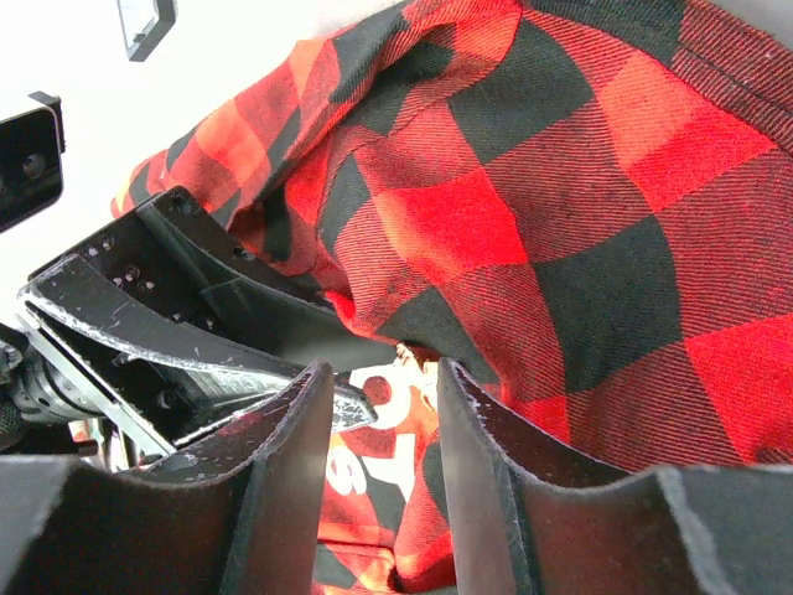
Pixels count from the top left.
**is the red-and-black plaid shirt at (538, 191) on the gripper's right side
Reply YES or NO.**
YES

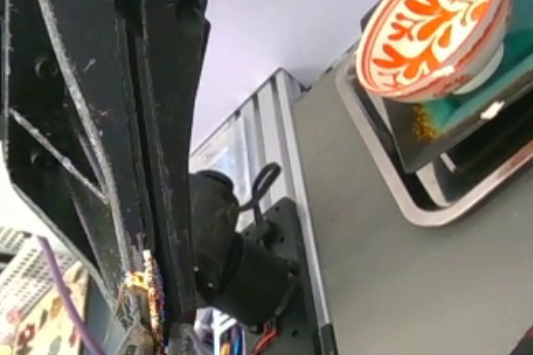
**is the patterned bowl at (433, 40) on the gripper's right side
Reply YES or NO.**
YES

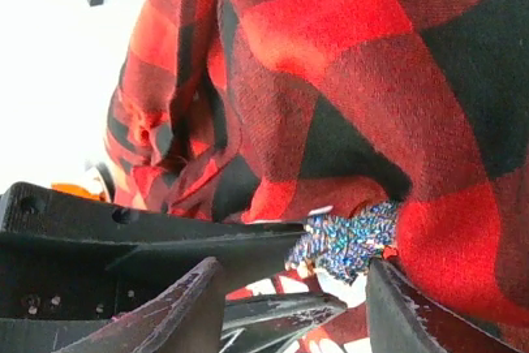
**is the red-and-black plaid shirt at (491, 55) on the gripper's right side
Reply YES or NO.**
YES

